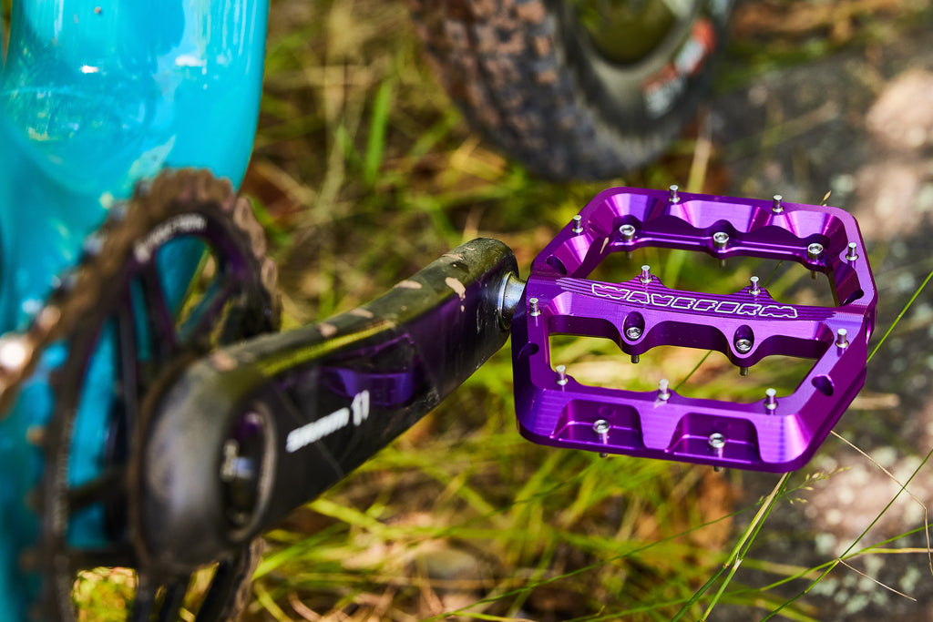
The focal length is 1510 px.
Q1. Which of these is closer to the viewer: the pedal platform or the spot at (199, 399)?
A1. spot at (199, 399)

Q2. Based on this photo, what's the distance between the pedal platform at (693, 326) and the black crank arm at (312, 403)? Answer in inches. No need to be exact. Number only.
A2. 5

Q3. Camera-to-black crank arm range? Answer in inches. No need to be exact. Number only.
A3. 16

Q4. what is distance between the spot at (199, 399) and the spot at (610, 412)
Answer in inches. No need to be exact. Number only.
A4. 5

Q5. Which of the two, the spot at (486, 323) or the spot at (79, 496), is further from the camera?
A5. spot at (486, 323)

Q6. What's the z-distance of the spot at (610, 412) from the camera? Answer in inches. No need to be exact. Number only.
A6. 17

Q7. Find the real distance, not the image one, between the spot at (79, 496) and the spot at (486, 323). Answer in inches. No need to be exact. Number only.
A7. 6

